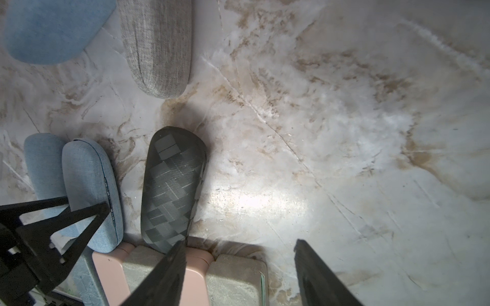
Q: Quick check: fingertips to the held case @ (90, 191), along the approach axis, how far in cm?
A: 10.8 cm.
Q: Compared with the jaws, is the held case @ (90, 191) on the left or the right?
A: Left.
